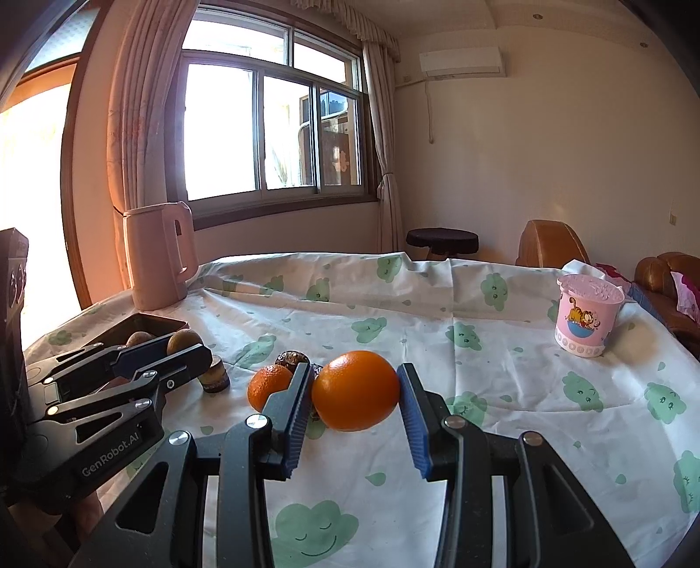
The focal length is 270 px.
the depth at the point at x=322, y=465?
1. 25.3 cm
2. 57.3 cm
3. 38.1 cm
4. 16.8 cm
Answer: 4
Work out how far the point at x=223, y=103 is from the camera's viewpoint.
1. 110.9 cm
2. 76.1 cm
3. 161.5 cm
4. 235.1 cm
Answer: 1
For this image, determine the depth of the point at x=190, y=414.
1. 14.5 cm
2. 20.7 cm
3. 42.3 cm
4. 29.6 cm
Answer: 2
Please tell me the depth of the point at x=416, y=133 as seen from the camera.
1. 217.3 cm
2. 104.1 cm
3. 49.8 cm
Answer: 1
Give the 3D distance separating the point at x=322, y=465 and the point at x=223, y=103.
1. 173.8 cm
2. 978.0 cm
3. 549.9 cm
4. 309.2 cm
Answer: 1
camera to the point at x=383, y=140 distance pls
1. 201.8 cm
2. 376.8 cm
3. 703.4 cm
Answer: 1
What's the distance to the point at x=504, y=169 from the camera position?
1. 337.3 cm
2. 185.4 cm
Answer: 2
